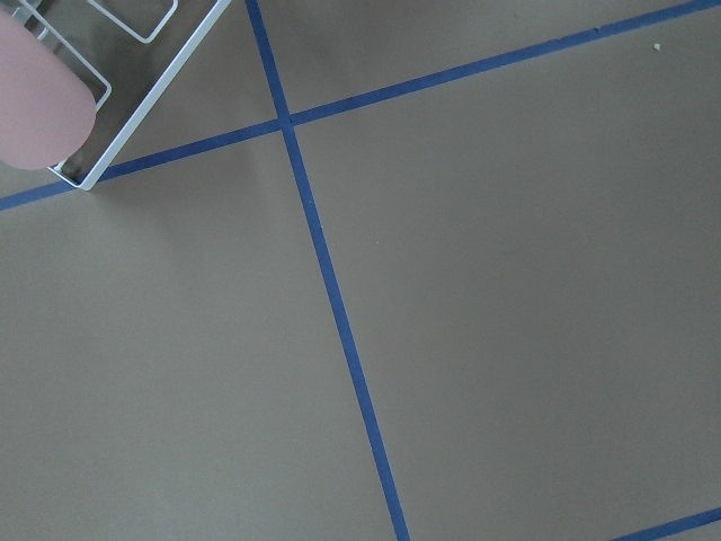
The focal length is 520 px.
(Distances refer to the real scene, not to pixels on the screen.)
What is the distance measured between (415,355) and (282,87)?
0.244 m

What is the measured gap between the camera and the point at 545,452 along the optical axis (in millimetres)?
421

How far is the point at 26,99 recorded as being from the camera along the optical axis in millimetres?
322

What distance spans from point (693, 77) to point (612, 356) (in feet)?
0.783

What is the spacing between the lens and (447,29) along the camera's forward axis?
0.430m

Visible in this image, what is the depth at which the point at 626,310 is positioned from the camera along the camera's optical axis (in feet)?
1.387

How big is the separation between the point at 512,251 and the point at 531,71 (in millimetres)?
149

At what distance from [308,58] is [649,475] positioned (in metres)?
0.436

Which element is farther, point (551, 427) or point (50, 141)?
point (551, 427)

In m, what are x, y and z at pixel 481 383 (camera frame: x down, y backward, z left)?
(0.089, -0.422, -0.097)

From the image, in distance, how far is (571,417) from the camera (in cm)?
42.1

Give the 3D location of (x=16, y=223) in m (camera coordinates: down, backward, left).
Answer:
(-0.041, -0.427, 0.282)

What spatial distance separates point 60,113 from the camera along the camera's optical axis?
34.5cm

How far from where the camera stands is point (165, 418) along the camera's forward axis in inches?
16.65

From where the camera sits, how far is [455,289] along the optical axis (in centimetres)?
42.4

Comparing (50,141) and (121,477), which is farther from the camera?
(121,477)

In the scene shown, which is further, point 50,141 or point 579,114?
point 579,114

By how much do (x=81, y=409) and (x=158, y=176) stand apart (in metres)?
0.199

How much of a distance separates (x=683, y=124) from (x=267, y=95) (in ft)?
1.117

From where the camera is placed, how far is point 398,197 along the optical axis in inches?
16.79

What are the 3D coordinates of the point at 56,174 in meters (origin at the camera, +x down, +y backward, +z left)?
(-0.079, -0.416, 0.242)
